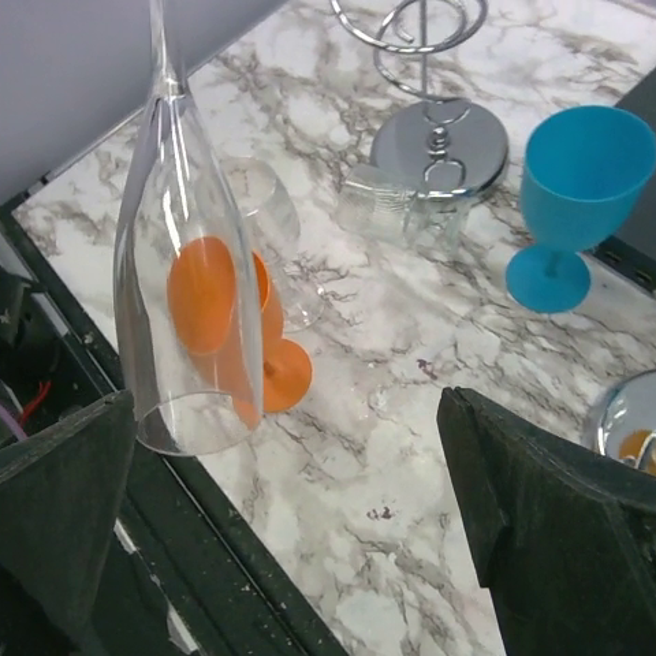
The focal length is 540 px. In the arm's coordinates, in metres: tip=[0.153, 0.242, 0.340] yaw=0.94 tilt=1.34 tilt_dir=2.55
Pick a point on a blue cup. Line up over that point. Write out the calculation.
Blue cup: at (591, 160)
Where the gripper would land: (383, 534)
Offset right in the picture ~ 0.185 m
Offset up in the picture ~ 0.244 m
Picture right, in the arm's axes = (cos(yaw), sin(yaw)) = (cos(0.94), sin(0.94)) = (0.590, 0.808)
Picture up, in the arm's axes = (-sin(yaw), cos(yaw)) = (-0.808, 0.590)
Move = offset right * picture right + offset up * picture up = 0.185 * (0.590, 0.808) + 0.244 * (-0.808, 0.590) = (-0.088, 0.293) m
New position = tip + move = (0.153, 0.242) + (-0.088, 0.293) = (0.065, 0.535) m
Length of the move = sqrt((-0.088)**2 + 0.293**2) = 0.306 m
Lined up to begin with (within 0.02 m)? 0.306 >= 0.02, so no
